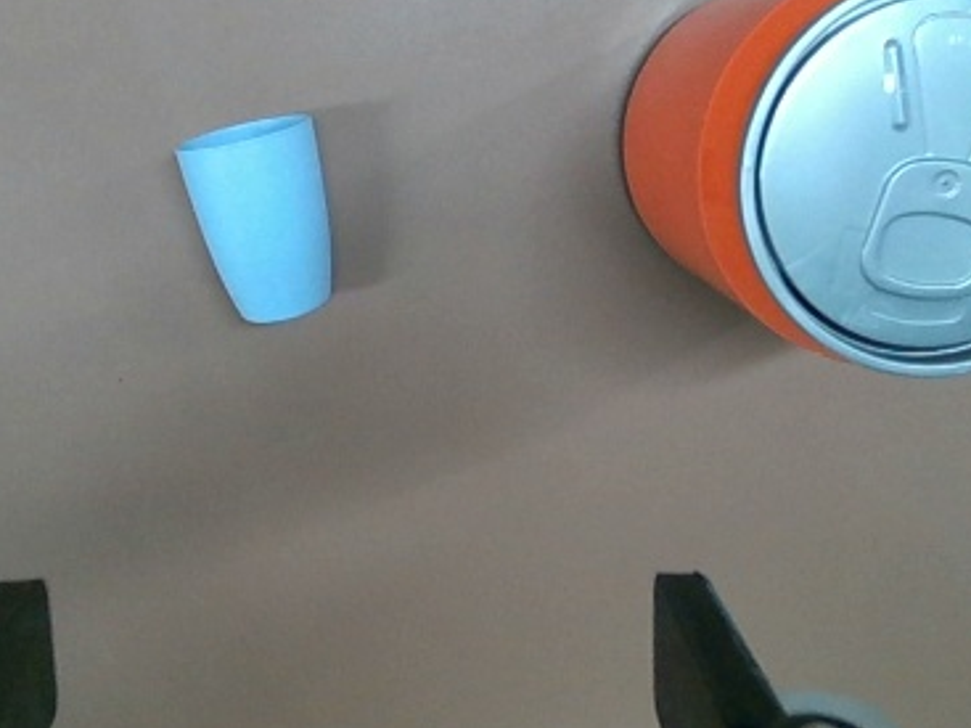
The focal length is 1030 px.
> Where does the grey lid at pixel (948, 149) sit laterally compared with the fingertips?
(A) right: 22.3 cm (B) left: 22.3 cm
A
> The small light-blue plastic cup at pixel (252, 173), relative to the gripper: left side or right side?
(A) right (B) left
B
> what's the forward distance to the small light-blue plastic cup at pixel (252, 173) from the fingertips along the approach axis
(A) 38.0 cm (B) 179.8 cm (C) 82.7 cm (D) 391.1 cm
A
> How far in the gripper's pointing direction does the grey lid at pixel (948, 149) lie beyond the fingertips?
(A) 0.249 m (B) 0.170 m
A
